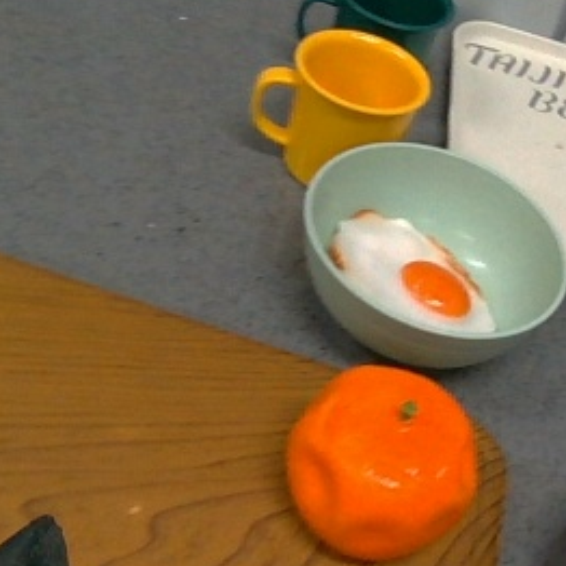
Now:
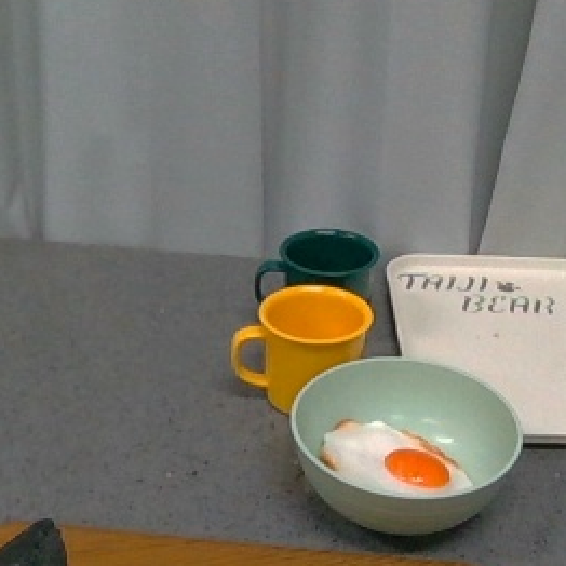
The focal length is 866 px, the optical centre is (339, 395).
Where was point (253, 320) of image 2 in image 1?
[287, 60]
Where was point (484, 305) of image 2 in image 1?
[555, 106]
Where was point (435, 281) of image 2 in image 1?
[506, 62]
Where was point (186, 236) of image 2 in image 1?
out of view
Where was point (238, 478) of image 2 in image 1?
[230, 248]
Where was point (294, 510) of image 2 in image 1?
[286, 302]
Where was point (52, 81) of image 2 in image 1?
out of view
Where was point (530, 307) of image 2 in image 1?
out of view
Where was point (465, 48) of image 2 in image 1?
out of view
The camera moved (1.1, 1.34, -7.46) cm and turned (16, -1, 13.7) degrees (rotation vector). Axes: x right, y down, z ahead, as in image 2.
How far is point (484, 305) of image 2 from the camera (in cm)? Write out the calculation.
Same point in image 1: (555, 106)
Lens distortion: small
Corrected for the turn = (555, 106) rotated by (-16, 1, -13.7) degrees = (515, 314)
Parallax in x = 515 - 484 = 31 px
Pixels from centre = 515 - 339 = 176 px
Depth = (focal length * move right - pixels from centre * move ahead) / parallax = (866 * 1.1 - 176 * (-7.46)) / 31 = (952.6 - (-1312.96)) / 31 = 2265.56 / 31 = 73.1 cm
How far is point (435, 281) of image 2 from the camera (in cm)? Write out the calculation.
Same point in image 1: (506, 62)
Lens distortion: small
Corrected for the turn = (506, 62) rotated by (-16, 1, -13.7) degrees = (459, 287)
Parallax in x = 459 - 435 = 24 px
Pixels from centre = 459 - 339 = 120 px
Depth = (focal length * move right - pixels from centre * move ahead) / parallax = (866 * 1.1 - 120 * (-7.46)) / 24 = (952.6 - (-895.2)) / 24 = 1847.8 / 24 = 77.0 cm
